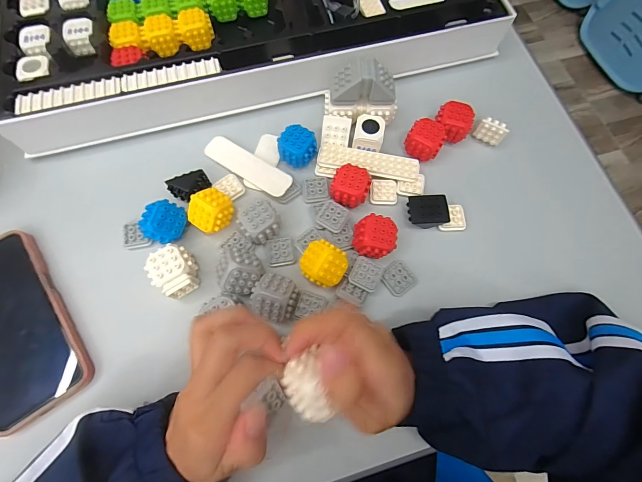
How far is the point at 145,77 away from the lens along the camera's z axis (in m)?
0.334

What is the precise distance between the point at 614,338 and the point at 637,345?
13mm

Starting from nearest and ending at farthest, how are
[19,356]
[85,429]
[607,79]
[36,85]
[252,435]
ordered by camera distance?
[252,435] < [85,429] < [19,356] < [36,85] < [607,79]

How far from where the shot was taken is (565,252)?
13.51 inches

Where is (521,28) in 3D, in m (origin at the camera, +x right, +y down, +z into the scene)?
(0.752, -0.796, 1.243)

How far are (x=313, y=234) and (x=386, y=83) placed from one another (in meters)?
0.163

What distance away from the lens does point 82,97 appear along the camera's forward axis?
32.4cm

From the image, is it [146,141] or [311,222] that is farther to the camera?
[146,141]

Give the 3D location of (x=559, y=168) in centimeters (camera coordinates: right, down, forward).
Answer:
(25.4, -7.7, 35.8)

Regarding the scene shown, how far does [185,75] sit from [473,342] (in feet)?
1.187

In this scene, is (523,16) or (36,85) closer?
(36,85)

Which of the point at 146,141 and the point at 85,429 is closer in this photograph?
the point at 85,429

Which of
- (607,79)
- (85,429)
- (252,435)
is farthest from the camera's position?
(607,79)

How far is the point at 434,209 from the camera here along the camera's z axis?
0.327 meters

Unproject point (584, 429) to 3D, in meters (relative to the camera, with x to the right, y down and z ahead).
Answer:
(0.185, 0.132, 0.240)

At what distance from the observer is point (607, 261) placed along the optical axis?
1.123 feet

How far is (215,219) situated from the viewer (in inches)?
12.31

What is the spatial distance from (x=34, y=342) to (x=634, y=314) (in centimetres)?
57.3

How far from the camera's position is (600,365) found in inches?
9.78

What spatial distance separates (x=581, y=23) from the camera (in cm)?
122.8

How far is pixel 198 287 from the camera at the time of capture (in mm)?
319

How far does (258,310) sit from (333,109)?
218mm

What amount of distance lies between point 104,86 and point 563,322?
486mm
